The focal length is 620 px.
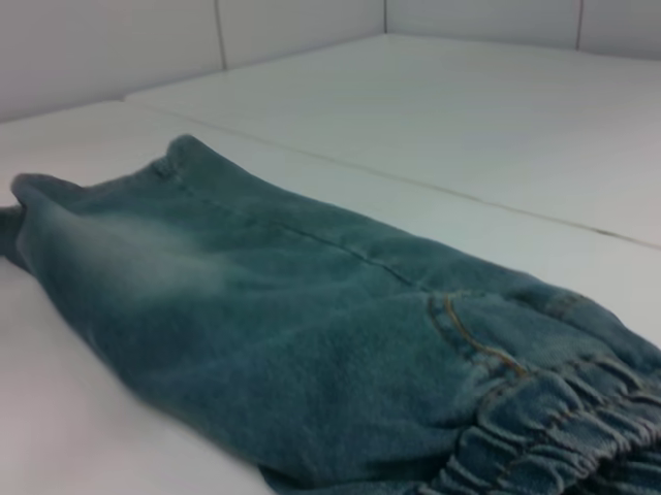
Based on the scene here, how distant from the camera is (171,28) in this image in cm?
90.6

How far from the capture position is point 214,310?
32.4 centimetres

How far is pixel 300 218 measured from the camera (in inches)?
17.93

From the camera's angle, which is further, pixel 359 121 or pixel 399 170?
pixel 359 121

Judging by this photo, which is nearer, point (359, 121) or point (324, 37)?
point (359, 121)

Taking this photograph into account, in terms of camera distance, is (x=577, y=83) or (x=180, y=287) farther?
(x=577, y=83)

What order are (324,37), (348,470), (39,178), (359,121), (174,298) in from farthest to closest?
(324,37)
(359,121)
(39,178)
(174,298)
(348,470)

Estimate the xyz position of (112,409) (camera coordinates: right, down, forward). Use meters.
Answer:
(-0.106, 0.076, 0.297)

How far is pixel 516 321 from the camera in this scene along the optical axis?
27.4cm

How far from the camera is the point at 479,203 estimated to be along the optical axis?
19.58 inches

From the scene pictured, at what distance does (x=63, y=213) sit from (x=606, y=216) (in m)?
0.384

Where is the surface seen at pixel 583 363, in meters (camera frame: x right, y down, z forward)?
(0.097, 0.045, 0.248)

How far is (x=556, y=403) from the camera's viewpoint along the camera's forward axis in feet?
0.757

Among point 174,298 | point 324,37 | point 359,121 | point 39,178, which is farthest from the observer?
point 324,37

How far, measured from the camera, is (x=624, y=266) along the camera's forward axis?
396mm

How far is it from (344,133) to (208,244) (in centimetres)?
30.4

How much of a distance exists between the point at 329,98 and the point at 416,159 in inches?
10.83

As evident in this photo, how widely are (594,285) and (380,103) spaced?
481 mm

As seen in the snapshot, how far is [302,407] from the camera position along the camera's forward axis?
0.263 metres

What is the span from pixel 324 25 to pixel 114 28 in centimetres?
39.3

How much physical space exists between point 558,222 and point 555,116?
11.56 inches

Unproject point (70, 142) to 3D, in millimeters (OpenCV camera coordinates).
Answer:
(-294, -117, 696)

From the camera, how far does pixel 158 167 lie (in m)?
0.566
